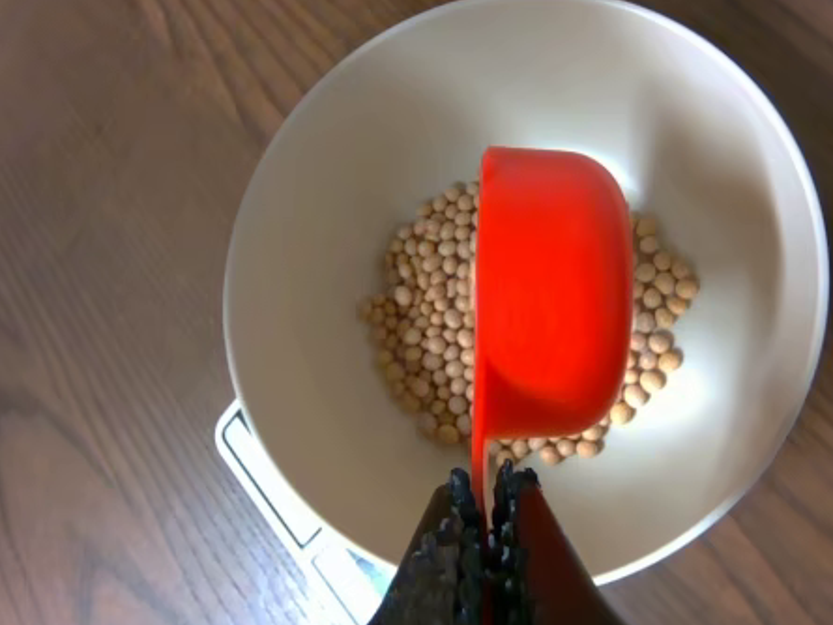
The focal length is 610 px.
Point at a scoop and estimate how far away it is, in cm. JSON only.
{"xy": [556, 244], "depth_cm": 10.2}
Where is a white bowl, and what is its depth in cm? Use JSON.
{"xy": [536, 70], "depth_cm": 19.6}
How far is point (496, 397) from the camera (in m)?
0.099
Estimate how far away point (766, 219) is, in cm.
16.1
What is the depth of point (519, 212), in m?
0.104
